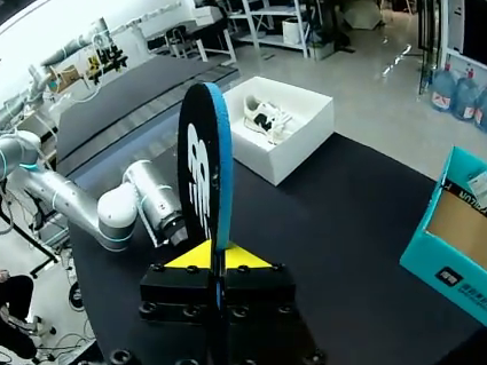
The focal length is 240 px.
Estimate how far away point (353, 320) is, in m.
0.346
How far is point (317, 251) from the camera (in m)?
0.499
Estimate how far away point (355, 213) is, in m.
0.534
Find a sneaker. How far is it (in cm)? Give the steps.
Pixel: (265, 118)
Edges: (258, 131), (274, 105)
Span in pixels = √((274 − 258)² + (131 − 105)²) = 31 px
Actual span ≈ 11.2 cm
Depth = focal length × actual span ÷ span in pixels = 240 × 11.2 ÷ 31 = 86.7 cm
